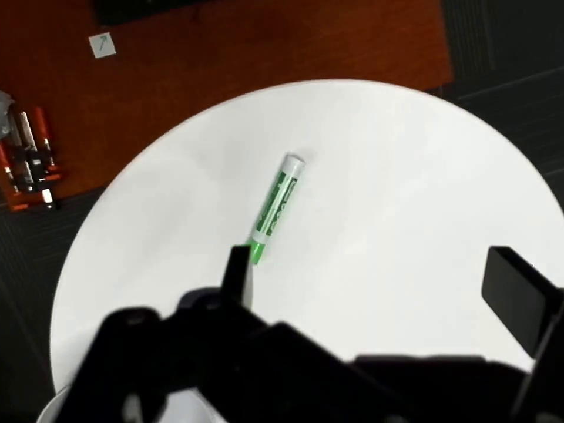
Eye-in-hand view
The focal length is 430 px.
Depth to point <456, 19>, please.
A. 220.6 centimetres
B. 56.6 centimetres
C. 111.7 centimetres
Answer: C.
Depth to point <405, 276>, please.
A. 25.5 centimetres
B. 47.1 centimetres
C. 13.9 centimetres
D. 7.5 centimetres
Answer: B.
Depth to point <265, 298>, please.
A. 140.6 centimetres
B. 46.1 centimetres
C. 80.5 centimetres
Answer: B.
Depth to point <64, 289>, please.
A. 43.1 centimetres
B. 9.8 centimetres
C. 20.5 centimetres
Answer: A.
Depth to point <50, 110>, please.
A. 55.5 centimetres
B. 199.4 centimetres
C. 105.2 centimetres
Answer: C.
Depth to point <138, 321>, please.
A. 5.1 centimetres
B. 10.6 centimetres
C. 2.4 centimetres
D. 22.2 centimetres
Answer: B.
